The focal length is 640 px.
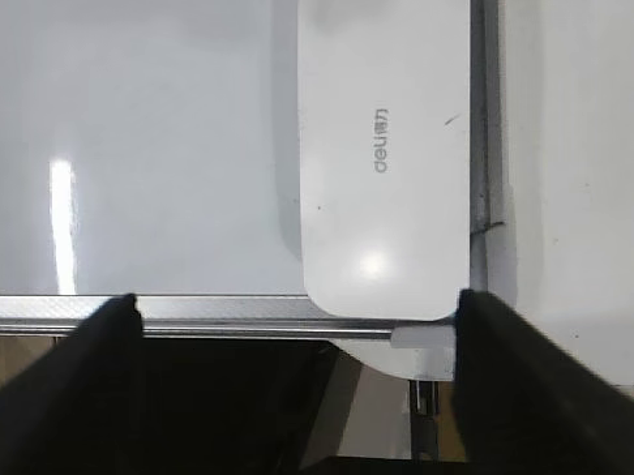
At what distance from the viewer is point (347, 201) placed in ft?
0.76

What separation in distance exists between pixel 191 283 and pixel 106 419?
183mm

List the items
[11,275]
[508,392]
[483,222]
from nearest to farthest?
[508,392] < [483,222] < [11,275]

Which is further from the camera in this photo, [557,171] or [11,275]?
[11,275]

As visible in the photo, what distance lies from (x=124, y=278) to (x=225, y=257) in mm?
49

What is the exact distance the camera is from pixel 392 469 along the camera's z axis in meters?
0.30

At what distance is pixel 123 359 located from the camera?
0.11 meters

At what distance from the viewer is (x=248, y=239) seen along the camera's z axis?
275 mm

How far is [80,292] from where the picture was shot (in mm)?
294

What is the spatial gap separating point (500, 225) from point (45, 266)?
0.20 m

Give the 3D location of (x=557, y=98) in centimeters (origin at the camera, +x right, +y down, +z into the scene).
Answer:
(9.4, -5.5, 25.2)

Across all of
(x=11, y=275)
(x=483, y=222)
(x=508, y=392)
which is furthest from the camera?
(x=11, y=275)

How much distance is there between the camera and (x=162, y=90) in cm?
27.3

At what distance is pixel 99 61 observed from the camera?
27.7 cm

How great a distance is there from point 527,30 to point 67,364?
0.22 m

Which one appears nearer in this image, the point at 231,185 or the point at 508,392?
the point at 508,392

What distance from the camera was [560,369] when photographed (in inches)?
3.57

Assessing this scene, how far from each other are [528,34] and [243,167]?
0.415 ft

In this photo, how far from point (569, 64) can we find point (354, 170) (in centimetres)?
9.7

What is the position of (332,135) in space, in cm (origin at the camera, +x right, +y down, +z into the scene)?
(0.5, -3.7, 23.0)

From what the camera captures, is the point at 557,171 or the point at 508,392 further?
the point at 557,171

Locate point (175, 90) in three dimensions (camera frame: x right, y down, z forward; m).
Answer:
(-0.061, -0.063, 0.272)

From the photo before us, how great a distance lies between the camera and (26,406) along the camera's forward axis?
0.268 feet
